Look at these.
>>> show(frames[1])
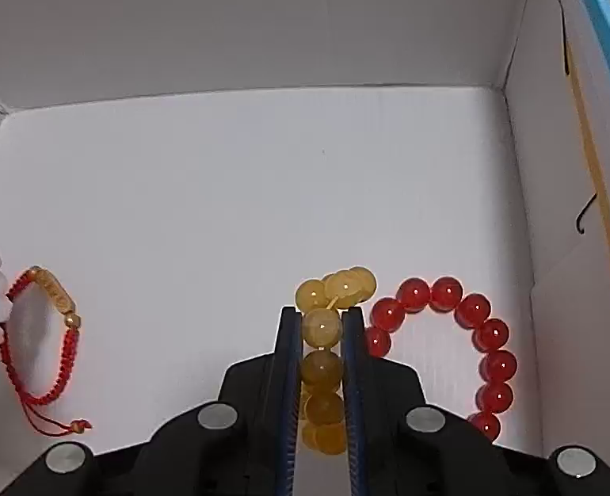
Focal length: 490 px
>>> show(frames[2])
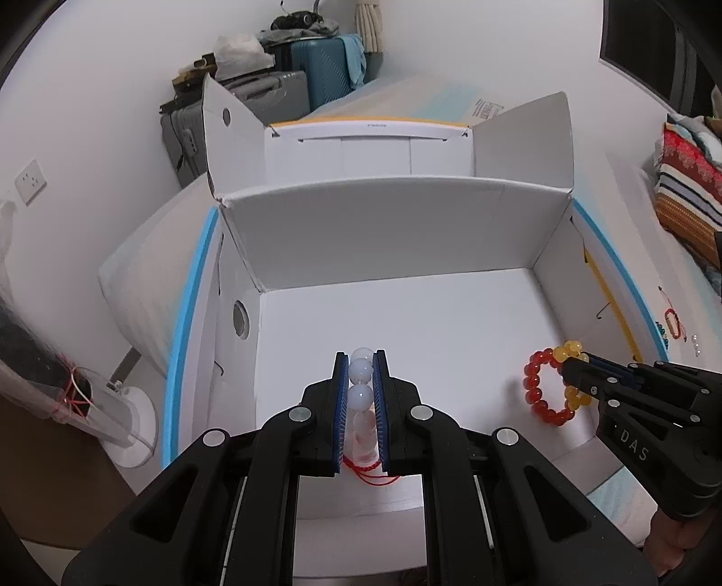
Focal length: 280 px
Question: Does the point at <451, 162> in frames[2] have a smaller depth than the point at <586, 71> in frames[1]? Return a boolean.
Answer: false

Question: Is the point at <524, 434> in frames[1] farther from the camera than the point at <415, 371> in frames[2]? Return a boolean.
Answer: false

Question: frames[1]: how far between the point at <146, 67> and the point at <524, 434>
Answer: 25.9cm

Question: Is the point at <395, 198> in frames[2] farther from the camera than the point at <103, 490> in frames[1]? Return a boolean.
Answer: true

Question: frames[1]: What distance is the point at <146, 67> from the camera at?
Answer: 24.6cm

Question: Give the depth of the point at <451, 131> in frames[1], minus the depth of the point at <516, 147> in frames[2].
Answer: -5.1cm

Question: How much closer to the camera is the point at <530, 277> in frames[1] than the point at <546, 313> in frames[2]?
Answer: 6.2cm

